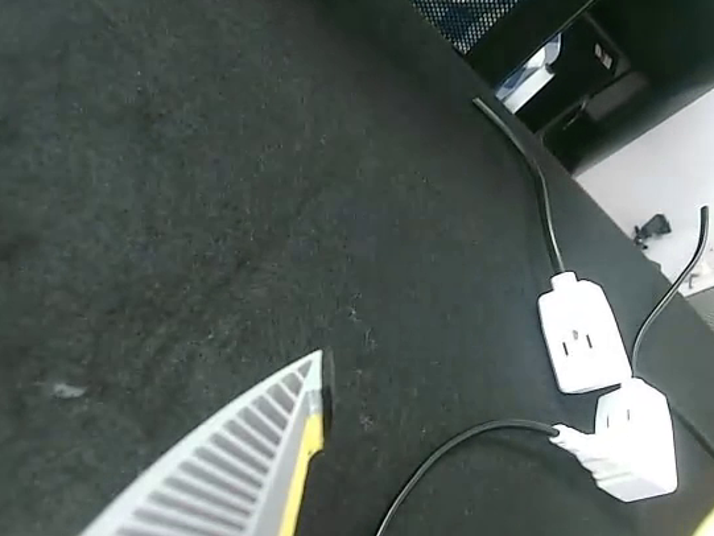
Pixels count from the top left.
[INFO] the point at (663, 135) camera distance (cm): 137.0
[INFO] real distance the point at (544, 486) to the point at (156, 395) (cm): 16.7
[INFO] range to the point at (544, 486) (cm): 25.4
[INFO] front-most of the point at (133, 382), the point at (214, 260): point at (133, 382)
[INFO] distance from camera to the point at (156, 395) (cm): 17.9
[INFO] the point at (603, 189) distance from lens (cm): 155.2
[INFO] the point at (242, 292) distance to camera (cm): 20.9
